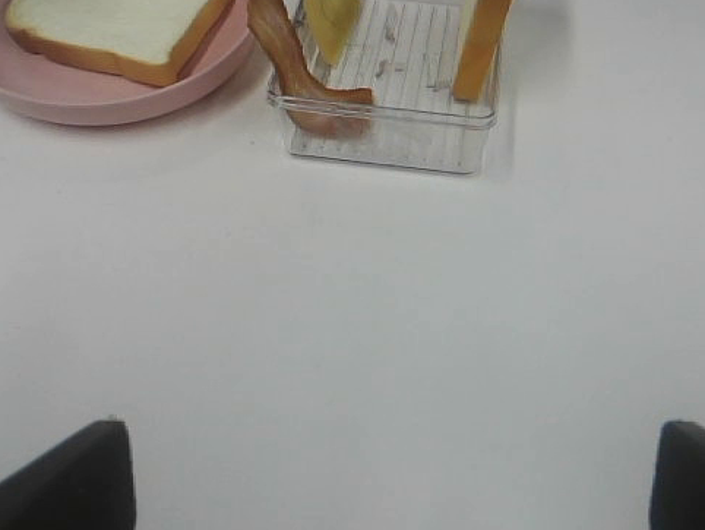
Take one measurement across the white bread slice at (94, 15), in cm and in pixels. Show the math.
Actual size ≈ 12.9 cm
Edge pixels: (10, 3), (205, 32)
Apparent size = sqrt((205 - 10)^2 + (32 - 3)^2) = 197 px
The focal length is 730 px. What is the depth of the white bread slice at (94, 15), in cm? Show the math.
Depth = focal length * actual size / apparent size = 730 * 12.9 / 197 = 47.8 cm
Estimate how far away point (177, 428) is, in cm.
34.2
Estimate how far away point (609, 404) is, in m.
0.355
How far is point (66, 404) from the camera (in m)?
0.348
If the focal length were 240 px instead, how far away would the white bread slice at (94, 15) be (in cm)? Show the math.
Depth = focal length * actual size / apparent size = 240 * 12.9 / 197 = 15.7 cm
